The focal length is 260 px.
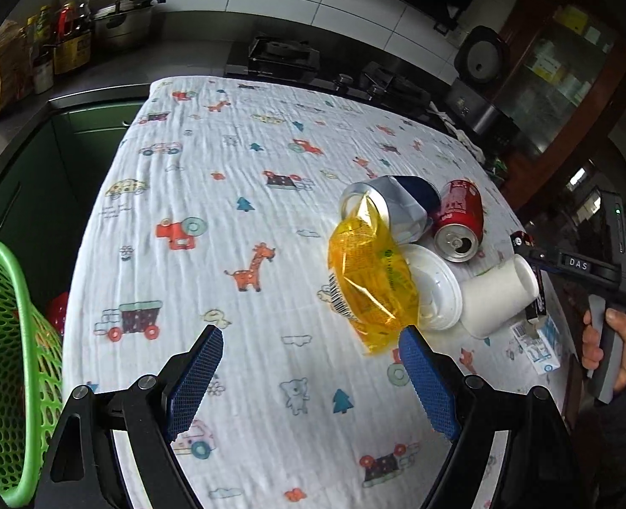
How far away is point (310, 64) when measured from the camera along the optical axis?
0.602m

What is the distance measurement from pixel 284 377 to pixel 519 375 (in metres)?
0.305

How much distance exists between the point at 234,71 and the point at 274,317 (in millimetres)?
559

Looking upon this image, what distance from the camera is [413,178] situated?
0.259 metres

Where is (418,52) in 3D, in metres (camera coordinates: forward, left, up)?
(0.829, -0.470, 0.901)

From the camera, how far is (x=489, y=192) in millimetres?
501

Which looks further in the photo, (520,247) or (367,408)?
(520,247)

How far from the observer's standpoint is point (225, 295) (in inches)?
7.31

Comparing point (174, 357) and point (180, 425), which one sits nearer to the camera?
point (180, 425)

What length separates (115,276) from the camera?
0.159 meters

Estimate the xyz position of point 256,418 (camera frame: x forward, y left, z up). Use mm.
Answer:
(143, 37, -107)

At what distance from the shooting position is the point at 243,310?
184 mm

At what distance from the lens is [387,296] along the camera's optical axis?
7.09 inches

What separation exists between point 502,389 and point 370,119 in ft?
1.674

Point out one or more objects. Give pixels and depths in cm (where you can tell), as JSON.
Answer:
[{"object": "yellow plastic bag", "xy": [375, 282], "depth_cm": 18.0}, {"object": "white cup", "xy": [499, 295], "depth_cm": 20.6}, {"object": "red can", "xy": [457, 223], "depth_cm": 25.2}, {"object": "round white lid", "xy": [436, 290], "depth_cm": 25.7}, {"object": "table", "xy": [267, 206], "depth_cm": 24.8}, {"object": "green basket", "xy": [9, 367]}]

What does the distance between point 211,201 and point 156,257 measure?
77mm

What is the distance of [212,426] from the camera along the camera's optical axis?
13.1 cm

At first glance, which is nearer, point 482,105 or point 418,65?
point 482,105
